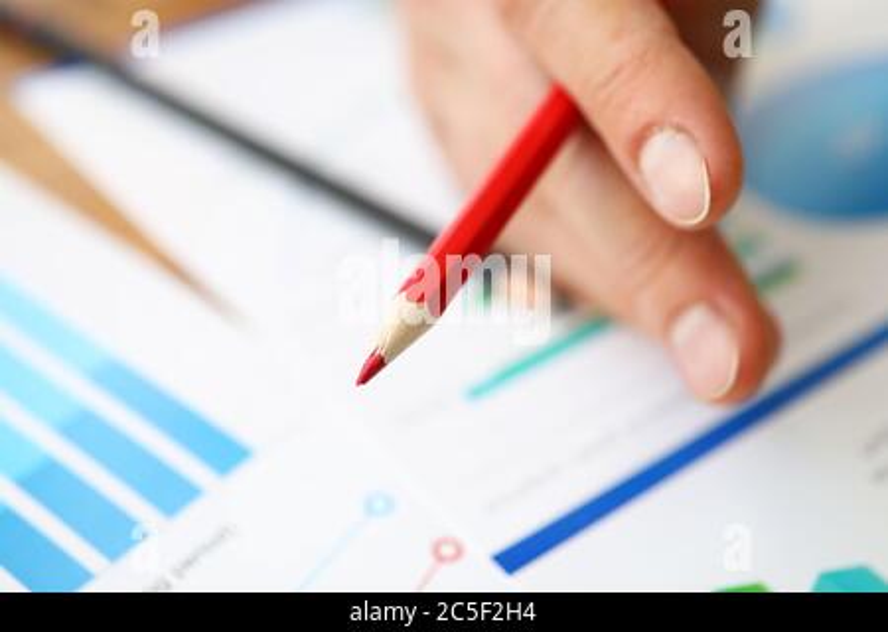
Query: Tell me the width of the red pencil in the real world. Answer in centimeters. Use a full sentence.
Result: To grasp the red pencil, the gripper must open about 0.6 centimeters.
